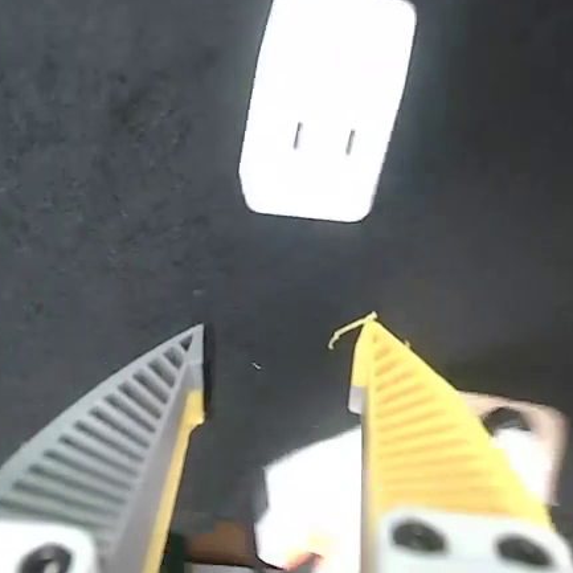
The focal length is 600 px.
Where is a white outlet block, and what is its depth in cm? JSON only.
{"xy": [339, 39], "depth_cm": 13.9}
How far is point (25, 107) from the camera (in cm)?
14.0
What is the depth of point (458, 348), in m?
0.202
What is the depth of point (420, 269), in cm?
18.0
